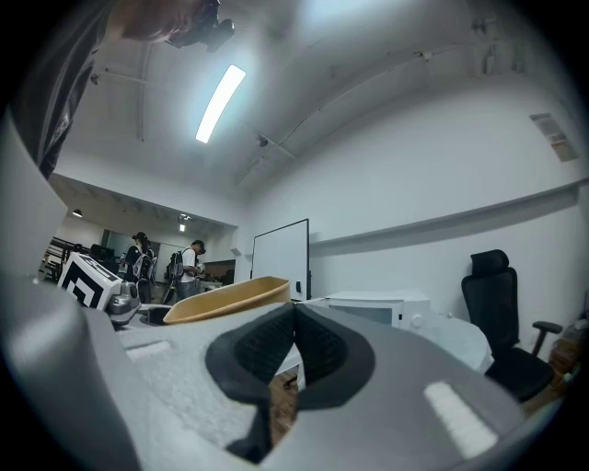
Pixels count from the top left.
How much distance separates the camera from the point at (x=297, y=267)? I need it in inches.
59.4in.
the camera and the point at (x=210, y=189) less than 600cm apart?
Yes.
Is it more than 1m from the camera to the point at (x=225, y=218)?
Yes.
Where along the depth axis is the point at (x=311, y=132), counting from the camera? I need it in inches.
72.1in.
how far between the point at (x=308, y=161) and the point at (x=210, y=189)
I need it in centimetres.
213.8cm.
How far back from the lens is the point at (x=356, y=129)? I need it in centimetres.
150.2cm.
